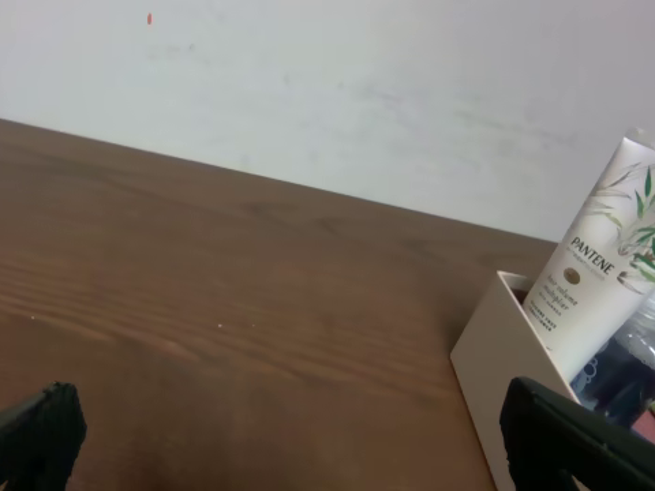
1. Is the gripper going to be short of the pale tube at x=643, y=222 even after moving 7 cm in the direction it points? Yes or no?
Yes.
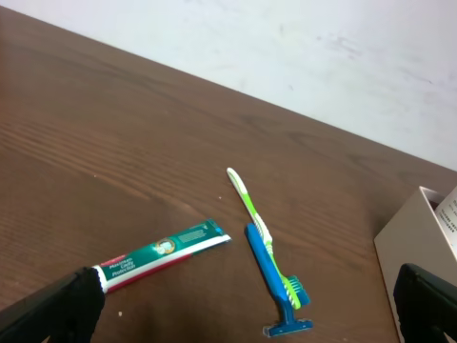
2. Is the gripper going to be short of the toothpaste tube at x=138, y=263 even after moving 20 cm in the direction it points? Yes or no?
No.
